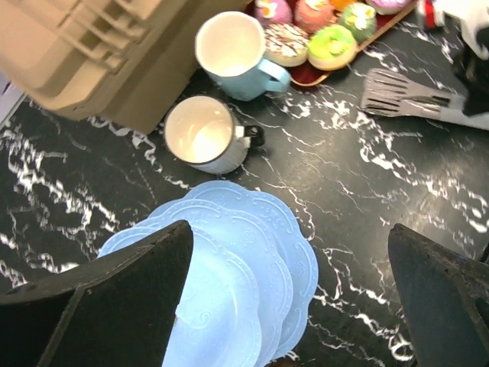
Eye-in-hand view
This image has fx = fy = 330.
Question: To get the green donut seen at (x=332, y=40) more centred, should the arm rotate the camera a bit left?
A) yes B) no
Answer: B)

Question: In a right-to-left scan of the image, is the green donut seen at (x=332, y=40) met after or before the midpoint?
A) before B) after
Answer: A)

